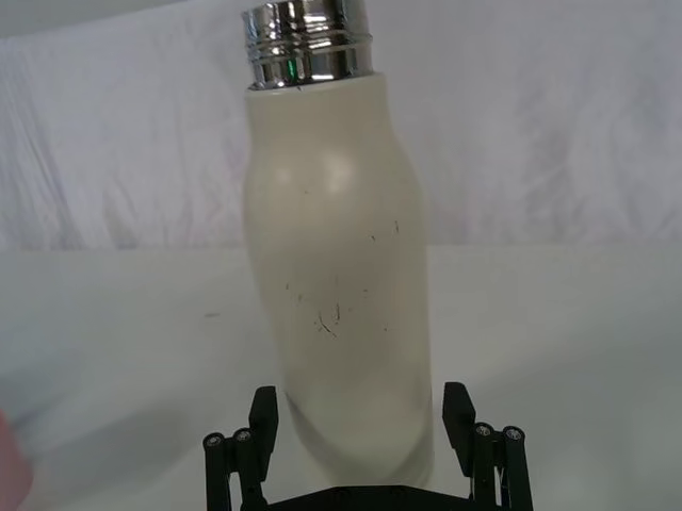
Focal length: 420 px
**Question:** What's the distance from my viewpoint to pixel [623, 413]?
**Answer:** 0.255 m

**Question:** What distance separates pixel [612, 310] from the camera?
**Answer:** 0.356 m

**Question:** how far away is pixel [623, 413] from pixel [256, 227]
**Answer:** 0.254 m

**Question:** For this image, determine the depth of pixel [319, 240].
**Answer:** 0.127 m

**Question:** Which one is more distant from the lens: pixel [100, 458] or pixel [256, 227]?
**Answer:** pixel [100, 458]

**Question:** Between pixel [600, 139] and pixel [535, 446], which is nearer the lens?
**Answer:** pixel [535, 446]

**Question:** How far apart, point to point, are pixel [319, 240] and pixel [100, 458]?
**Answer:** 0.251 m

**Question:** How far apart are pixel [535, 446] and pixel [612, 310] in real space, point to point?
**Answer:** 0.176 m

